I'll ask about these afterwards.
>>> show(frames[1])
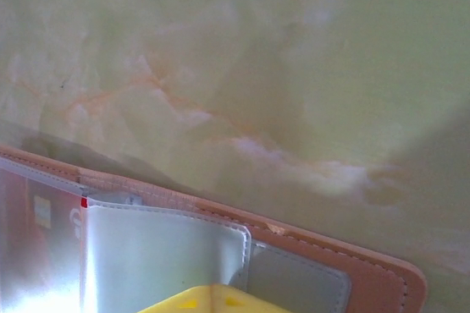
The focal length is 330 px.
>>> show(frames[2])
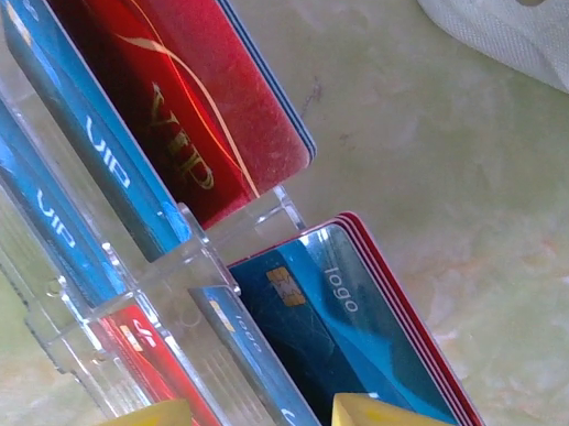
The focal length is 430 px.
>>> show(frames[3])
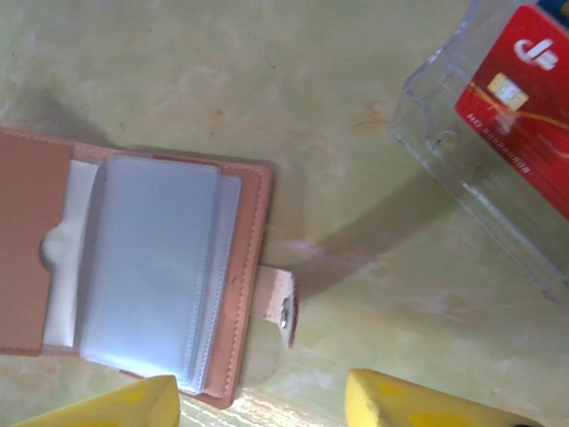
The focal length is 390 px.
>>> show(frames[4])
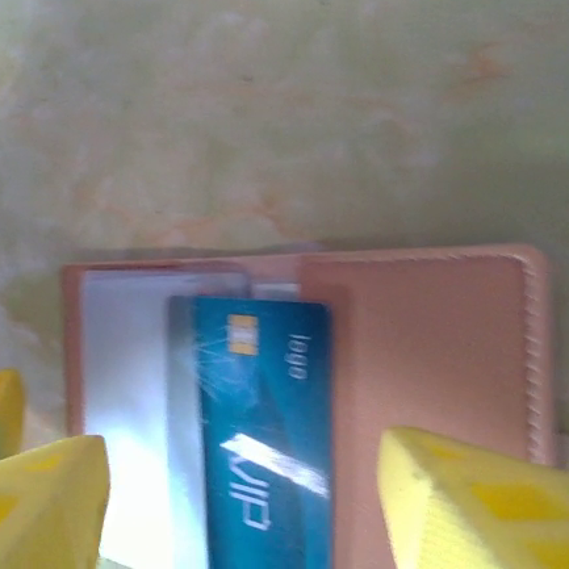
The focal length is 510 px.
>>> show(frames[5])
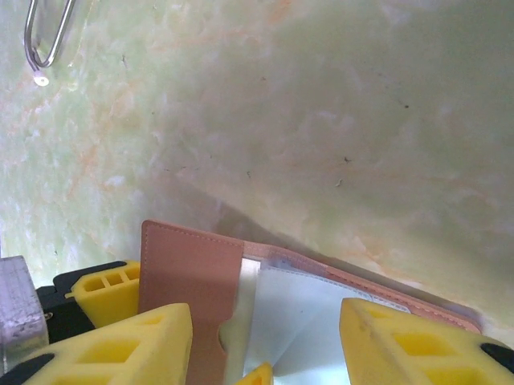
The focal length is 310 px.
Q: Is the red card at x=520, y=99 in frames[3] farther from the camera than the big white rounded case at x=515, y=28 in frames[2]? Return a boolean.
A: false
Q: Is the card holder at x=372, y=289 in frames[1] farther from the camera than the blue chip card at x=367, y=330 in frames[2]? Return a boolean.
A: false
